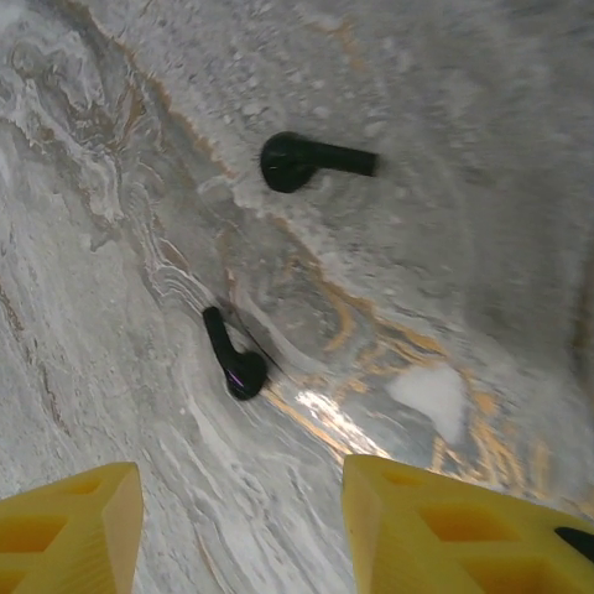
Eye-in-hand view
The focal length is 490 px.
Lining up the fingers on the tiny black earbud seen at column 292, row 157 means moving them 1.4 centimetres to the right and 5.0 centimetres up.
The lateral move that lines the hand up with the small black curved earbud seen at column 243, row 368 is 0.1 centimetres to the right.
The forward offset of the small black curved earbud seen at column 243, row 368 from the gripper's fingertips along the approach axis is 5.5 centimetres.
